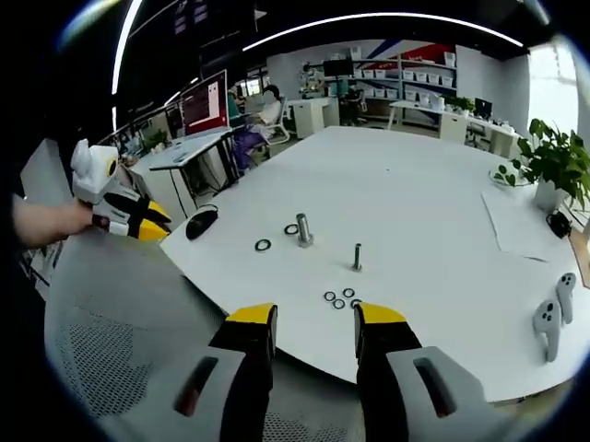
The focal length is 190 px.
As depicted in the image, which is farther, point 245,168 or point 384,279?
point 245,168

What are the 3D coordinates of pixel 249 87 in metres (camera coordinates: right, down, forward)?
(-1.719, -3.860, 4.526)

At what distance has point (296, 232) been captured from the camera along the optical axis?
41.8cm

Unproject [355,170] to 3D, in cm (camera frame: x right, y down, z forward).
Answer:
(15.4, -16.4, 61.7)

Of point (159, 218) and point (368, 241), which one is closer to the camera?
point (159, 218)

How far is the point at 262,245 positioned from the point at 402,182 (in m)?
0.43

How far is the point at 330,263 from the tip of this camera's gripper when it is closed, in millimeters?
217

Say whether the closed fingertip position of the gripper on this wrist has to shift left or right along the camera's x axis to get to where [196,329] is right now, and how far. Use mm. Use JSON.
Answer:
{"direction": "left", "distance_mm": 208}

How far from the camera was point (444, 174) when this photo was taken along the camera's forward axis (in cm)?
54.6

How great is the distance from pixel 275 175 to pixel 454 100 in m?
3.35

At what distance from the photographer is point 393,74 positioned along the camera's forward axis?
3.69 m

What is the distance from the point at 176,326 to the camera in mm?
263

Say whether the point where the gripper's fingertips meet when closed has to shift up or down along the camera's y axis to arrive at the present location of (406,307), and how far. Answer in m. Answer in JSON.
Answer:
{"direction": "down", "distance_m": 0.077}

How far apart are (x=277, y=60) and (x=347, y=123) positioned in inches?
120.73

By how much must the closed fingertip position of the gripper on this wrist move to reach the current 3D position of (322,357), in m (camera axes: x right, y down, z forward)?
(0.007, 0.128, 0.087)

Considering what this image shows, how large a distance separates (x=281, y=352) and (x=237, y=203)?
43.8cm

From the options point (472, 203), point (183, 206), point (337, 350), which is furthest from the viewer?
point (183, 206)

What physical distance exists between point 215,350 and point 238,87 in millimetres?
6058

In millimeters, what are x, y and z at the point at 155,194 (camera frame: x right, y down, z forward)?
(-1577, -267, 1542)

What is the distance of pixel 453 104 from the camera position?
209.8cm

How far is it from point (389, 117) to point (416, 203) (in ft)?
17.05

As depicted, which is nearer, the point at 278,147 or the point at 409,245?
the point at 409,245

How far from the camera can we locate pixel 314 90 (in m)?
4.15

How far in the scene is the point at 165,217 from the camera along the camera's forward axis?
0.850ft

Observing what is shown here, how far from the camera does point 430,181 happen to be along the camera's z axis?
1.695ft

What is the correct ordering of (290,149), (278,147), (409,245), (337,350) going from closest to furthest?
(337,350) < (409,245) < (290,149) < (278,147)

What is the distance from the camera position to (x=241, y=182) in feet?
2.19
